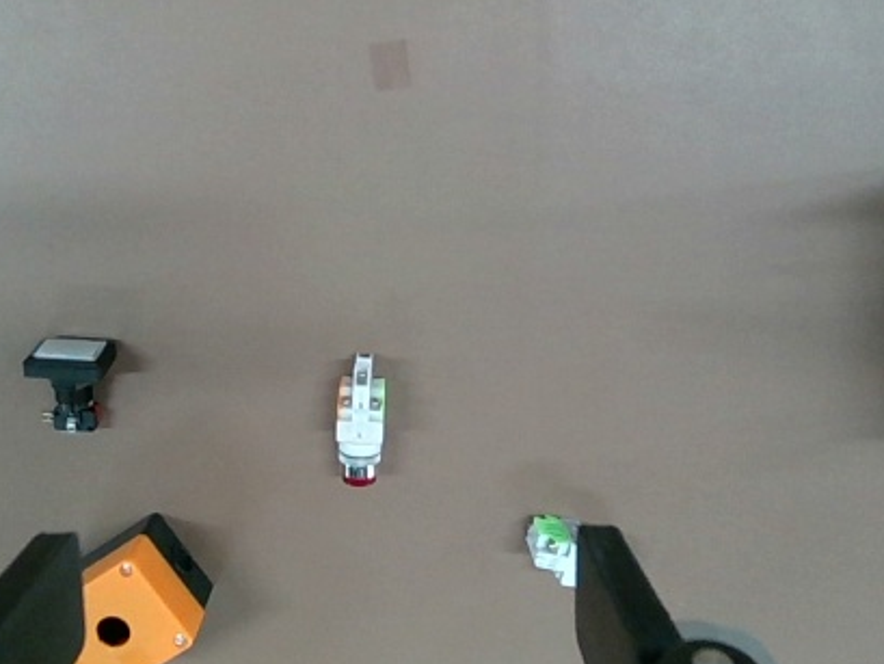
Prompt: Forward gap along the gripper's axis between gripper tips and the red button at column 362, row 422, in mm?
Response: 361 millimeters

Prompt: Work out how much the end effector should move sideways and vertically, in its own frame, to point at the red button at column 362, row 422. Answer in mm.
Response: 6 millimeters left, 90 millimeters down

